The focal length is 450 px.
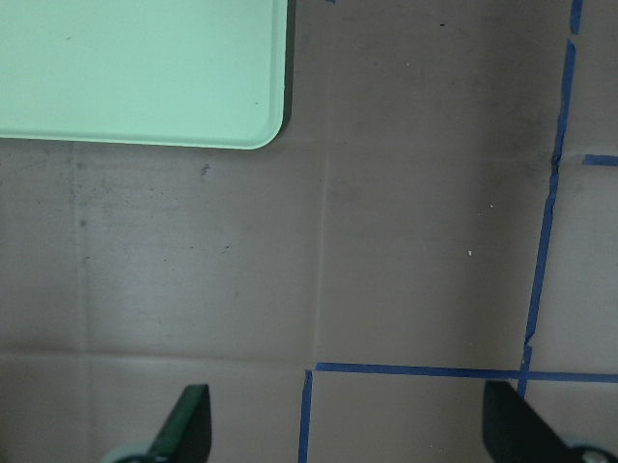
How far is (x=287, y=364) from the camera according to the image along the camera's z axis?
0.488m

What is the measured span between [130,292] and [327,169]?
24.3 centimetres

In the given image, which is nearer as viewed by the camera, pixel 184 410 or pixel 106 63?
pixel 184 410

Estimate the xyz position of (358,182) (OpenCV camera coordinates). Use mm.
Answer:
(49, -51, 452)

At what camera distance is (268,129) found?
0.440 metres

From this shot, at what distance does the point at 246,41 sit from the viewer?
1.396 feet

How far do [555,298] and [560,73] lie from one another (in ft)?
0.752

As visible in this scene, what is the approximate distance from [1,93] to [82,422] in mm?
357

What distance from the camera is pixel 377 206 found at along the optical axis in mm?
457

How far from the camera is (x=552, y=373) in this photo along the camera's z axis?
19.36 inches

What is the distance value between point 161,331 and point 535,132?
0.435 m

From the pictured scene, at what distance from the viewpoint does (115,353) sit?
1.589ft

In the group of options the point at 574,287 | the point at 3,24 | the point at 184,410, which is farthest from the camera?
the point at 574,287

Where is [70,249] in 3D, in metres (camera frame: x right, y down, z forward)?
(-0.247, 0.017, 0.462)

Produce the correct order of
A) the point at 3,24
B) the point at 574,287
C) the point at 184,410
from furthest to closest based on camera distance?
the point at 574,287
the point at 3,24
the point at 184,410

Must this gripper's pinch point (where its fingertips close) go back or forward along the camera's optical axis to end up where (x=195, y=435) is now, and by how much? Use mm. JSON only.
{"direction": "back", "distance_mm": 33}

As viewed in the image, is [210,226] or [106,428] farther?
[106,428]

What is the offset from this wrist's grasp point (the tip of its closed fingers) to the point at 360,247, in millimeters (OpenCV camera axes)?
(40, -43, 304)

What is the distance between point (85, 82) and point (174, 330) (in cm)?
26.4

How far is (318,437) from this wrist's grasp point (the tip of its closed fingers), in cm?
38.6

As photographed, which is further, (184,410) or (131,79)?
(131,79)

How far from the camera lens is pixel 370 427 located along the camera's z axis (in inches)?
19.82

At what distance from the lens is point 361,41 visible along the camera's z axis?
0.427 metres

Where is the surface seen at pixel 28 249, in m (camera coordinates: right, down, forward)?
(-0.291, 0.017, 0.462)

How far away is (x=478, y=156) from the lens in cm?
44.8

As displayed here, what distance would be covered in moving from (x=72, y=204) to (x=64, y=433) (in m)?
0.263

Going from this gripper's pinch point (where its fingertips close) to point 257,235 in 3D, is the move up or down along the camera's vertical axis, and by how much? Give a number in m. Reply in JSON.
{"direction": "up", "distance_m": 0.055}
